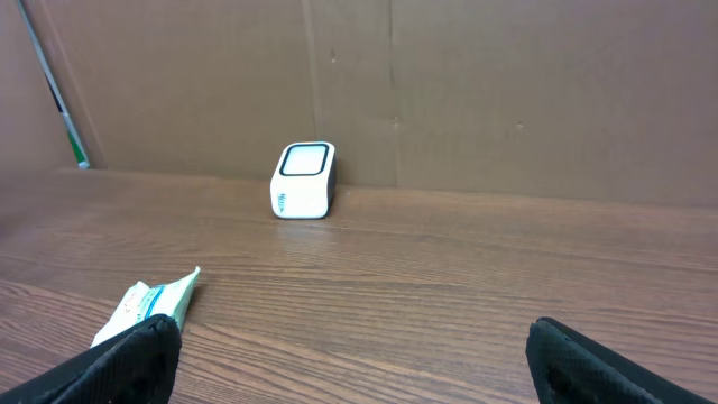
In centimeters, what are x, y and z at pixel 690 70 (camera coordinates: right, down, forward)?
(42.4, -16.5, 45.7)

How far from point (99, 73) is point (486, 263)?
35.75 inches

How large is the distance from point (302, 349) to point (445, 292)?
0.530ft

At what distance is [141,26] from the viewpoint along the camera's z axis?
717 mm

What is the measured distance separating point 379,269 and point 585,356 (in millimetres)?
368

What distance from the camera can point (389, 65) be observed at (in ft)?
1.90

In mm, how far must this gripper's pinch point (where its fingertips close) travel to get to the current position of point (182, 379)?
289

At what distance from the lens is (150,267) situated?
0.48 metres

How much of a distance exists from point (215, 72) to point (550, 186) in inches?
24.92

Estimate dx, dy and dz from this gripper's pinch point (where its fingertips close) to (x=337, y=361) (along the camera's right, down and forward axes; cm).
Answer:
(-1.6, 10.6, 22.2)

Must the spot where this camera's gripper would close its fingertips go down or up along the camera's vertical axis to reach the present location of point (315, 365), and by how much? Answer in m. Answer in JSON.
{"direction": "down", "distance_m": 0.109}

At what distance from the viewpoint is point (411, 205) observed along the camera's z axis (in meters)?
0.59

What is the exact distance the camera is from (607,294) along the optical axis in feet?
1.21

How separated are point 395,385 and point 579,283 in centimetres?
23.6

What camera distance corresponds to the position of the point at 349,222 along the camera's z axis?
55.4cm

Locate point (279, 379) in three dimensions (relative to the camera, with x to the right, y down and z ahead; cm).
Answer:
(-6.4, 15.1, 30.4)

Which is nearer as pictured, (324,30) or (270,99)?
(324,30)

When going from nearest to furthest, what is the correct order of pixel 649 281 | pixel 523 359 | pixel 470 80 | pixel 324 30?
pixel 523 359
pixel 649 281
pixel 470 80
pixel 324 30

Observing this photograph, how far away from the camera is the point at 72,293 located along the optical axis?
1.429 ft

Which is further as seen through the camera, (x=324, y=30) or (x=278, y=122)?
(x=278, y=122)

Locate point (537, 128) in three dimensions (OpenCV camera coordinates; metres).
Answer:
(0.274, -0.109, 0.546)

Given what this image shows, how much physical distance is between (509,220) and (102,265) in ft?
1.87

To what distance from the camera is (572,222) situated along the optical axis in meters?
0.50

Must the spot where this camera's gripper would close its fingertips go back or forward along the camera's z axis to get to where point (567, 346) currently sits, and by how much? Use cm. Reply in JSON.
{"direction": "back", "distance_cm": 1.7}

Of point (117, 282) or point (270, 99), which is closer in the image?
point (117, 282)

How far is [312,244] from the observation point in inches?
19.77

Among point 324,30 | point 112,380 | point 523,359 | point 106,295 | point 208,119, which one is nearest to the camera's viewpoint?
point 112,380
